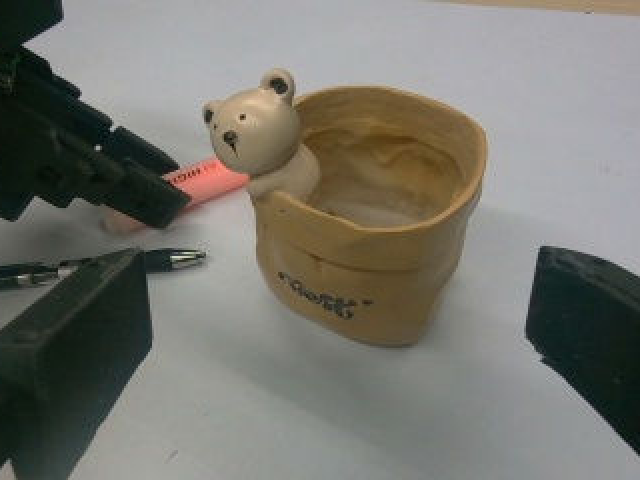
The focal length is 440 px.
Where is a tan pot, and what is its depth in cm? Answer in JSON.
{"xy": [375, 249], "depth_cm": 12.5}
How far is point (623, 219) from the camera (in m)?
0.20
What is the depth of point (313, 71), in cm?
31.7
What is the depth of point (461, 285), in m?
0.19
